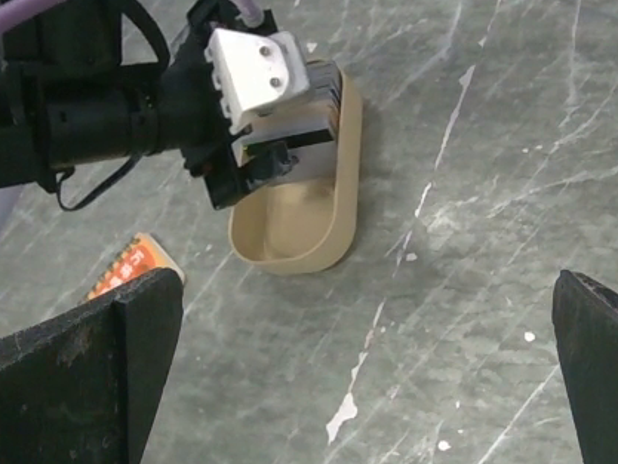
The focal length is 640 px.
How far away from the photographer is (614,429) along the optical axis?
0.342 feet

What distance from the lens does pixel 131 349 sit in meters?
0.126

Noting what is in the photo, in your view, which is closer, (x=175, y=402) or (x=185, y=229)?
(x=175, y=402)

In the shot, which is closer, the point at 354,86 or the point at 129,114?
the point at 129,114

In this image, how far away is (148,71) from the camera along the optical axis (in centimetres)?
42.5

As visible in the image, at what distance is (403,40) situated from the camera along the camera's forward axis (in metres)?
0.584

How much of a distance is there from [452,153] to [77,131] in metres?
0.279

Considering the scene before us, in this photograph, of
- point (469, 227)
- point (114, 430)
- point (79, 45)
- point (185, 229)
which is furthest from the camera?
point (185, 229)

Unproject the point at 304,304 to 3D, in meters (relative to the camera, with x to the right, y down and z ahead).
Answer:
(-0.002, 0.059, 0.538)

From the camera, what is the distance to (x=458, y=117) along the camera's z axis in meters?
0.525

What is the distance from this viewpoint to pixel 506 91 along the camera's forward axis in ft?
1.673

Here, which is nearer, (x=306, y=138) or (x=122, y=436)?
(x=122, y=436)

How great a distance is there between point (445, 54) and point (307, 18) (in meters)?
0.173

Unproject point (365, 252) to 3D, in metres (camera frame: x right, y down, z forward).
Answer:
(0.047, 0.017, 0.525)

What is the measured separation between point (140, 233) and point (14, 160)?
0.940 feet

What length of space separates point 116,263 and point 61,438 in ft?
1.873

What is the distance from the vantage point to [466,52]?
1.784ft

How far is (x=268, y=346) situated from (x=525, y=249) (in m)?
0.223

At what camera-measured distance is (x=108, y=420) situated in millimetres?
118

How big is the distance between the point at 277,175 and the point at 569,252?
21.2 cm

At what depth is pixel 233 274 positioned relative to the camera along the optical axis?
0.588 m

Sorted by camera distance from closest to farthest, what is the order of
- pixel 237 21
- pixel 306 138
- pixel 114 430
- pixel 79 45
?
pixel 114 430 < pixel 79 45 < pixel 237 21 < pixel 306 138

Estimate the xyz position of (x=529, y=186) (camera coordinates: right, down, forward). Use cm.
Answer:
(16.8, -3.5, 47.1)
